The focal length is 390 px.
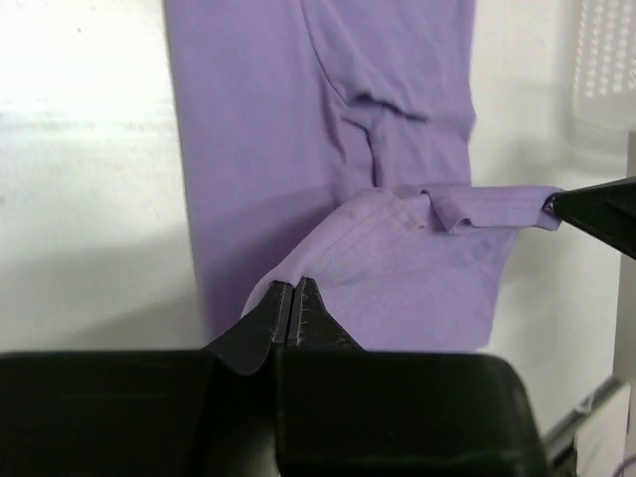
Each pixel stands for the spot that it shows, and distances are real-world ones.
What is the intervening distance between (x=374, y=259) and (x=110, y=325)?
0.148m

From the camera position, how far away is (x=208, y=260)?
0.214 m

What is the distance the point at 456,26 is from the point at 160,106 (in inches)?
9.57

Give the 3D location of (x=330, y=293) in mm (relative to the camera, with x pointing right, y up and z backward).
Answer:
(12, -32, -241)

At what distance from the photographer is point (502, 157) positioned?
36.2cm

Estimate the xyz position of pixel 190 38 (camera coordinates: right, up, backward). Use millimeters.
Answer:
(-61, 103, -195)

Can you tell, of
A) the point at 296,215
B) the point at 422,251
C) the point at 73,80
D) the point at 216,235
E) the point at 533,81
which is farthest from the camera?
the point at 533,81

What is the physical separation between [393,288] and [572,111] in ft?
1.057

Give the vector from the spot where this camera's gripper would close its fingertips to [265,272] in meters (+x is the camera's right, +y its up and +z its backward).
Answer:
(-0.021, -0.001, -0.084)

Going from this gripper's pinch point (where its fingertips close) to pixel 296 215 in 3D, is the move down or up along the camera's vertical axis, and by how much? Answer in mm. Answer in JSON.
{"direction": "up", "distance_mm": 33}

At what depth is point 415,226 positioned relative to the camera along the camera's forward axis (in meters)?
0.253

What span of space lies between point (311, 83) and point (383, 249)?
11.0cm

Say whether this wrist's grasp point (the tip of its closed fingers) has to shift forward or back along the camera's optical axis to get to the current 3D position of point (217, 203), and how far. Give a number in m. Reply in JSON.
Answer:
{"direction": "forward", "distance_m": 0.064}

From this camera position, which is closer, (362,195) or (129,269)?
(129,269)

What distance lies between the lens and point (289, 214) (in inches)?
9.37

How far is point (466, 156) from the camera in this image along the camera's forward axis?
324 mm

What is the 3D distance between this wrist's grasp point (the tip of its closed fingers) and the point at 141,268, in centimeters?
9.2

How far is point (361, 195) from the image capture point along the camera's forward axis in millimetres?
235

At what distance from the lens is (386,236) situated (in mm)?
233

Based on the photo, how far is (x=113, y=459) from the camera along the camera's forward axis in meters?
0.029

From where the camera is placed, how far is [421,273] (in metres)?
0.291

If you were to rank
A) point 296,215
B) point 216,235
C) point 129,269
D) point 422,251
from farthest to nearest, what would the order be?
point 422,251 > point 296,215 > point 216,235 > point 129,269

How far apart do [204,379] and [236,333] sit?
50 millimetres

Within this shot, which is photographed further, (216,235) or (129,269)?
(216,235)

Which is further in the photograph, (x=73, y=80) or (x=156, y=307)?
(x=156, y=307)

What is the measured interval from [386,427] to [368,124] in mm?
250

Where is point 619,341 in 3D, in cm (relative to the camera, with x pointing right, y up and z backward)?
(48.9, -15.7, -61.0)
